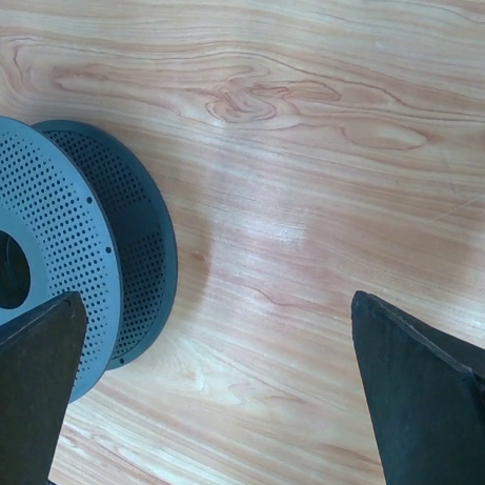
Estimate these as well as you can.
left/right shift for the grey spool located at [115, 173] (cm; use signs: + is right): -6.7
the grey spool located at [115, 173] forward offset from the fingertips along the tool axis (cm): 16.4
